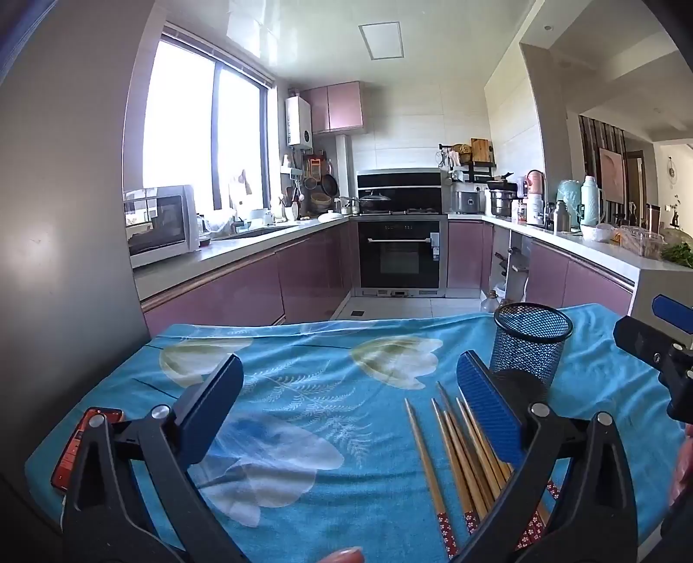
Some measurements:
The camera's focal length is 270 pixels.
Seen from the camera, the spot at pixel 421,437 lies at a depth of twenty-two centimetres.
Comparing how far the spot at pixel 245,76 and the spot at pixel 258,315 are from the camera, the nearer is the spot at pixel 258,315.
The actual distance between the spot at pixel 245,76 and the spot at pixel 421,437 is close to two hundred sixty-one centimetres.
